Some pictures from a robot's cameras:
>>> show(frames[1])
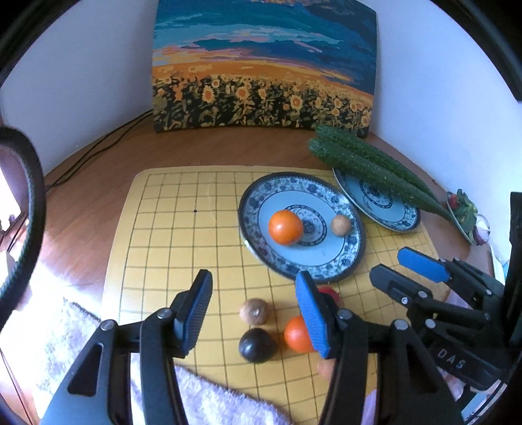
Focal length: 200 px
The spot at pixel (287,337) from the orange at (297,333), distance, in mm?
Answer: approx. 10 mm
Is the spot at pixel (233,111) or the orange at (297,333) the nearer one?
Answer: the orange at (297,333)
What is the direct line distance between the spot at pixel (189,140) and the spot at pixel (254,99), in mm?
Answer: approx. 143 mm
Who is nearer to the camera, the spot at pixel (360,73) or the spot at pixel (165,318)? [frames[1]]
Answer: the spot at pixel (165,318)
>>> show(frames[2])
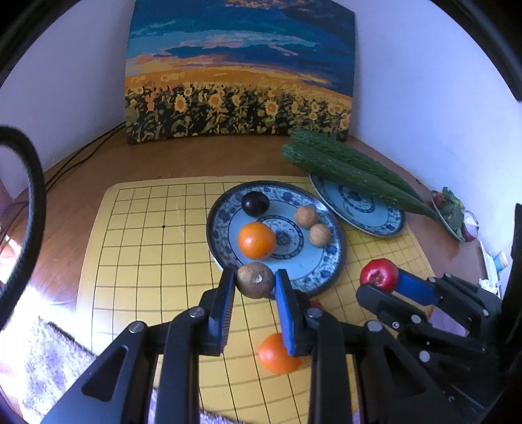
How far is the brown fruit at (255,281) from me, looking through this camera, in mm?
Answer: approx. 111 mm
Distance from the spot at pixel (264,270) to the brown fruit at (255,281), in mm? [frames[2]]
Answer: approx. 8 mm
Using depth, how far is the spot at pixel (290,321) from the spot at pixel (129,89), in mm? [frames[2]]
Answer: approx. 392 mm
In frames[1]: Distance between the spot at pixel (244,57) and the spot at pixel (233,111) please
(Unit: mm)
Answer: approx. 111 mm
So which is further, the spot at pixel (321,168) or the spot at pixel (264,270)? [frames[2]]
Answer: the spot at pixel (321,168)
